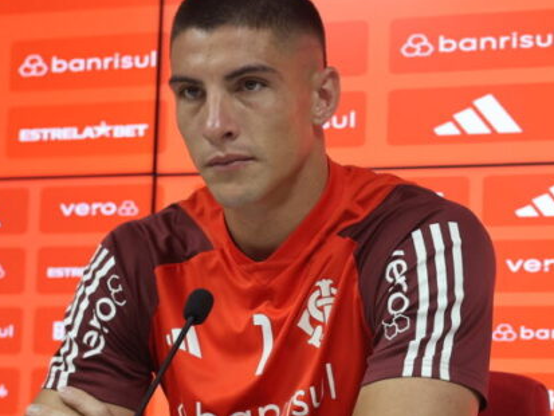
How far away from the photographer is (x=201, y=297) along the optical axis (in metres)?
1.31

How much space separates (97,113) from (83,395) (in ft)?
6.12

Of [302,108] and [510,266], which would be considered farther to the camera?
[510,266]

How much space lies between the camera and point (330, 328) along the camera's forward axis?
1611 millimetres

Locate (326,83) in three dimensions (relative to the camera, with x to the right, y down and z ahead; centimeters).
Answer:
(7, -17, 184)

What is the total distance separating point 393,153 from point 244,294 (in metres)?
1.58

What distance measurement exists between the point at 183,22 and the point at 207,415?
0.50 metres

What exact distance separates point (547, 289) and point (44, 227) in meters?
1.28

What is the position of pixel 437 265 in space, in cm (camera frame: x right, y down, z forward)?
(19, 7, 159)

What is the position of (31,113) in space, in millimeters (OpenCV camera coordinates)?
(-625, -241, 3542)

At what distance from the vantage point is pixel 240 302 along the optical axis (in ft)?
5.52

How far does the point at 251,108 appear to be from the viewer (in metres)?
1.74

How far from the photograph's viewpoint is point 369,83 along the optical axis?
3.26 meters

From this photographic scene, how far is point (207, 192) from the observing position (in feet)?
6.05

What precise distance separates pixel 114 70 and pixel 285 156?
183 cm

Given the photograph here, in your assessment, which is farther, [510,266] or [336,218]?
[510,266]

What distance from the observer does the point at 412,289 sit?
61.5 inches

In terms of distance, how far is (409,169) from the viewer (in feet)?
10.5

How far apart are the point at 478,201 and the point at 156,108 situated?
857mm

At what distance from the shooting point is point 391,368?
1486mm

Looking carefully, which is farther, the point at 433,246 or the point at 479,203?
the point at 479,203
